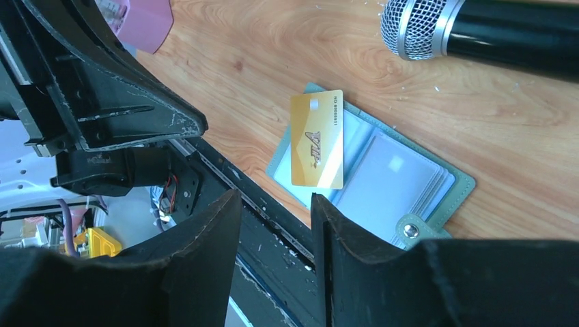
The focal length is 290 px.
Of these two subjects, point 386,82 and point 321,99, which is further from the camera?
point 321,99

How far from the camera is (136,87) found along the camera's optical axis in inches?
7.42

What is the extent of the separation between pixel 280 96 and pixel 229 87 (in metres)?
0.094

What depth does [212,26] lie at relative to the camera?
1.326 ft

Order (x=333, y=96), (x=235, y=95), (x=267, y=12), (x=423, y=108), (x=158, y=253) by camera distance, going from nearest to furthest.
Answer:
(x=158, y=253) → (x=423, y=108) → (x=333, y=96) → (x=267, y=12) → (x=235, y=95)

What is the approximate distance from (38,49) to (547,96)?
29.7cm

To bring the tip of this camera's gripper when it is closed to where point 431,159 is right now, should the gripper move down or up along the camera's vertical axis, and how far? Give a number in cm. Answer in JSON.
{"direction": "up", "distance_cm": 2.0}

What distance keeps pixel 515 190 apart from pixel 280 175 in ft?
0.610

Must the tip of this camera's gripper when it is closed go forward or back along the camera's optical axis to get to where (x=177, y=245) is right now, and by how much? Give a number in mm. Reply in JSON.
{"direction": "back", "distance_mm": 71}

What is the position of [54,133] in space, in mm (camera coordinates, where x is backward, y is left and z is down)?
(-191, 153, -19)

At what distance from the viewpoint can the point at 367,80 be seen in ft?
0.811

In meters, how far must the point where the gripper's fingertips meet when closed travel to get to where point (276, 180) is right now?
0.147

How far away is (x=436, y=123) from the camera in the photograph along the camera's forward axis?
0.211m

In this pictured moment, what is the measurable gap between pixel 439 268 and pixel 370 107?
9.00 inches

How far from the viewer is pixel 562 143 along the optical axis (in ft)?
0.544

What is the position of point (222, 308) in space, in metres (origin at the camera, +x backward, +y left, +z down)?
(-0.103, 0.023, 0.052)

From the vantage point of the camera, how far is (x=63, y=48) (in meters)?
0.178

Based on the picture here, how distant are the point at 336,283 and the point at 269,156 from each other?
0.268m

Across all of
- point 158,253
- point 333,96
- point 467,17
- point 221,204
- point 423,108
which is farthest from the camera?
point 333,96

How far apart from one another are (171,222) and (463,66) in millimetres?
453

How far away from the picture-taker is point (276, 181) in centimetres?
29.6

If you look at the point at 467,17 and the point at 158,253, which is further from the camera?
the point at 467,17

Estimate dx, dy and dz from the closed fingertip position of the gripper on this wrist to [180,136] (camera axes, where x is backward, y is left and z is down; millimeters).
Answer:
(-57, 69, -36)

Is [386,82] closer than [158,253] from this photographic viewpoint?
No

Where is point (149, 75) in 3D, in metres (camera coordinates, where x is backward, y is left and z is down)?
(-0.201, 0.094, -0.060)

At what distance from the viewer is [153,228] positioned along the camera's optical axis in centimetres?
52.7

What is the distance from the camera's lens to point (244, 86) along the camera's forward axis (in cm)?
35.9
